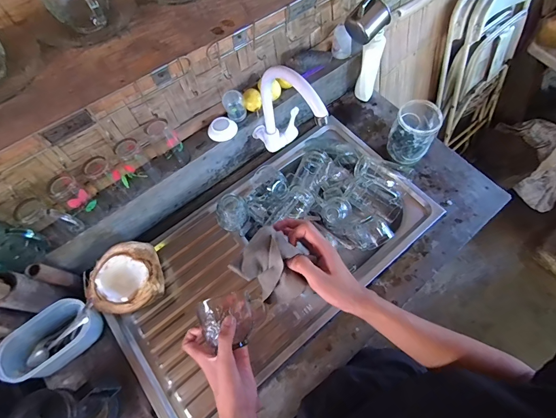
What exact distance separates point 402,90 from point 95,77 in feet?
3.523

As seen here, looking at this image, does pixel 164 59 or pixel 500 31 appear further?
pixel 500 31

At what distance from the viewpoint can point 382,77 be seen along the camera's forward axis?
1103mm

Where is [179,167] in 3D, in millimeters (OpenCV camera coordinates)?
(-226, -94, 742)

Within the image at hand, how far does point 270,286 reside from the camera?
0.448 metres

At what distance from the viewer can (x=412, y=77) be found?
1205 mm

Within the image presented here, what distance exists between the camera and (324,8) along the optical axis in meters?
0.798

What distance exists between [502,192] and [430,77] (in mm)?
692

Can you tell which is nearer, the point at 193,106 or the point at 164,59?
the point at 164,59

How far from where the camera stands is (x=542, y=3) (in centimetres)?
145.8

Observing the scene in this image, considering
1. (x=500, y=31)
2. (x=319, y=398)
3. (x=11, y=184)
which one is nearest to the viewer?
(x=319, y=398)

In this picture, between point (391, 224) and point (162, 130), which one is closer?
point (162, 130)

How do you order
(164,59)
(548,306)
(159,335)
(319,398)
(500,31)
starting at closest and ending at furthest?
(164,59), (319,398), (159,335), (500,31), (548,306)

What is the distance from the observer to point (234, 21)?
0.477 metres

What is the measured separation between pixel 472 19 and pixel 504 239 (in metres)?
1.058

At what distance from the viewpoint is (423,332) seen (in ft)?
1.408

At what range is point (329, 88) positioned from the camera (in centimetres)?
92.1

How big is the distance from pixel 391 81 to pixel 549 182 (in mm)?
1139

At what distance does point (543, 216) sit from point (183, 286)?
183.4 cm

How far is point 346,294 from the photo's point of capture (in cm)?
43.4

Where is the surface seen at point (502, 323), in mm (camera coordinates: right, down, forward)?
(1057, 537, 1519)

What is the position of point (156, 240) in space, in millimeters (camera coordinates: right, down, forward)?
(-309, 79, 837)

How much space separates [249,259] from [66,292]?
19.45 inches
